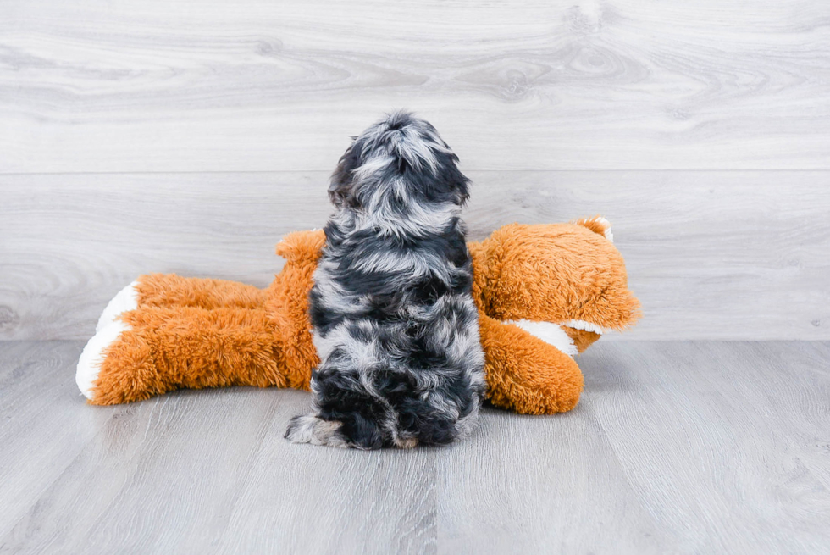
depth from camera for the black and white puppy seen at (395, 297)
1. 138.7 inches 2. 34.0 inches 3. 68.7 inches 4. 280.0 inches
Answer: 2
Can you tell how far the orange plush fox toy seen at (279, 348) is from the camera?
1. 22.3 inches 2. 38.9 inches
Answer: 2
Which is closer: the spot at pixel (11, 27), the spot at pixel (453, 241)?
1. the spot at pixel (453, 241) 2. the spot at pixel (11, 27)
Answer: 1
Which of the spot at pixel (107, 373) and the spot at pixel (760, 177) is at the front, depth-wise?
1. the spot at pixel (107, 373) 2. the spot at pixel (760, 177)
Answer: 1
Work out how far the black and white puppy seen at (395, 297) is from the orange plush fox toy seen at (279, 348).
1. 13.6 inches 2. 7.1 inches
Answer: 2
